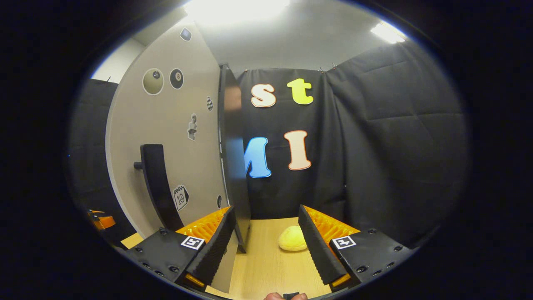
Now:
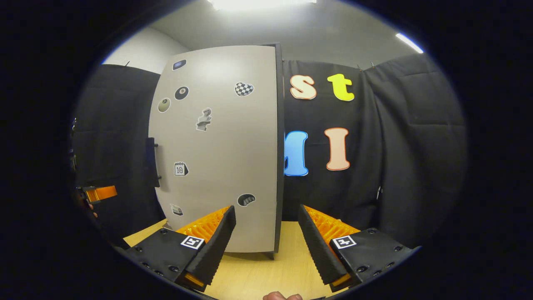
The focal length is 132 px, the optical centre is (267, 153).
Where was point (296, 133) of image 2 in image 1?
[257, 139]
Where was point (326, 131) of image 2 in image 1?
[286, 135]
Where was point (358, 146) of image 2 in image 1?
[319, 146]
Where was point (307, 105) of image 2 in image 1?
[267, 112]
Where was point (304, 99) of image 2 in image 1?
[264, 107]
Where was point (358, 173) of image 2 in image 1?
[321, 170]
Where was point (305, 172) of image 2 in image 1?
[269, 173]
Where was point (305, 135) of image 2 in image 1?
[265, 140]
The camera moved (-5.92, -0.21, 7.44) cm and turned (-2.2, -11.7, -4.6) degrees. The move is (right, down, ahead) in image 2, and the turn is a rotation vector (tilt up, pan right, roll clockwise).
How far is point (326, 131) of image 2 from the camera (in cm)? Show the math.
Match in image 1: (286, 135)
Lens distortion: too large to triangulate
Estimated depth: about 79.0 cm
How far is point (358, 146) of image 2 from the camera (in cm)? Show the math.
Match in image 1: (319, 146)
Lens distortion: too large to triangulate
Estimated depth: about 75.3 cm
